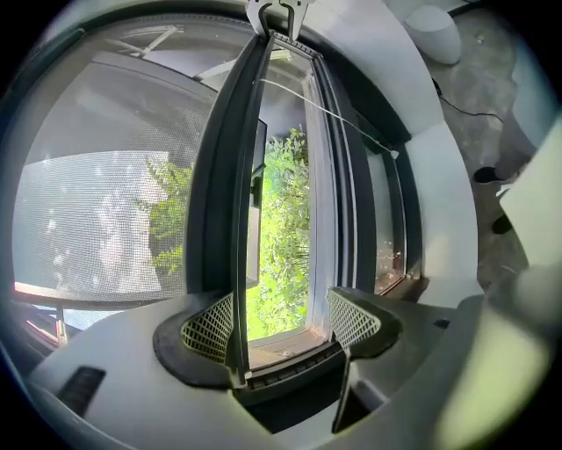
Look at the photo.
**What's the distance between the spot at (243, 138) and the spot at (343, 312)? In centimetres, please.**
18.5 cm

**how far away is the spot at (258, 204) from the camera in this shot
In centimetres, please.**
45.1 cm

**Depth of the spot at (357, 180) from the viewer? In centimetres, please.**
17.9 cm

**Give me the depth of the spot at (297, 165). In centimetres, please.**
49.3 cm

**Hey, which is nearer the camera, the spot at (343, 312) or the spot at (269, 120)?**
the spot at (343, 312)

